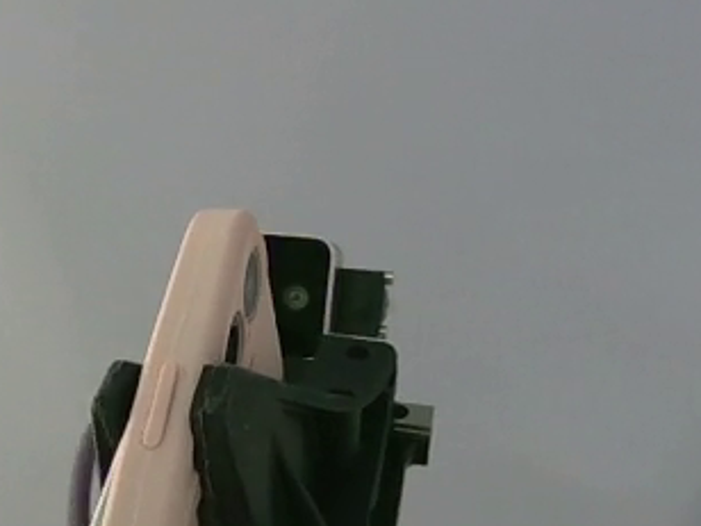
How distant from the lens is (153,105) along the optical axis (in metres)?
0.612

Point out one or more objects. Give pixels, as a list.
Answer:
- pink case (176, 511)

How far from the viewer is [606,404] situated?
2.195 ft

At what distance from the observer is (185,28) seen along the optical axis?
2.009ft

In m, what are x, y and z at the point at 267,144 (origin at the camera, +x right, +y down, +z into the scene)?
(-0.059, -0.083, 0.632)

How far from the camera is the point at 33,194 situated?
0.599m

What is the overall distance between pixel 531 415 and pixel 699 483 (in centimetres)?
13.6

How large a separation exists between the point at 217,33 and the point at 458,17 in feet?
0.565

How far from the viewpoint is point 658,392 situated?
0.674 meters

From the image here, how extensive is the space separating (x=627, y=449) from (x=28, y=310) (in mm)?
438

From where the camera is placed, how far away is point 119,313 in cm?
61.8

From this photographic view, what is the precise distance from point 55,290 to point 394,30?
0.301 m

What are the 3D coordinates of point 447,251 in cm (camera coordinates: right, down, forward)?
(6.6, -0.8, 65.6)

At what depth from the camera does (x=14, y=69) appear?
0.591m

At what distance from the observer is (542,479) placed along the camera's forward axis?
0.662m
